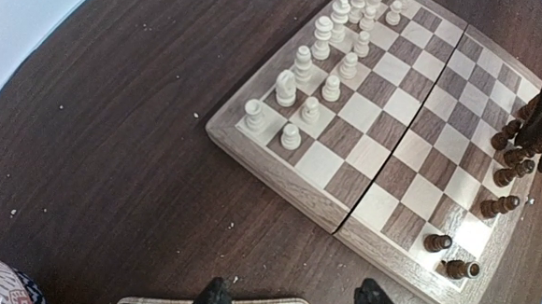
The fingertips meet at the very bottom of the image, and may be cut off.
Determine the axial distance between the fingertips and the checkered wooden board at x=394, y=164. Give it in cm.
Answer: Still 16.0 centimetres.
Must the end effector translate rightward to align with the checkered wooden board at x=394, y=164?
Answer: yes
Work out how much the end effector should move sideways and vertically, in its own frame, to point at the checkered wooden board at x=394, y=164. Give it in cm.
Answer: It's 8.7 centimetres to the right and 4.5 centimetres down.
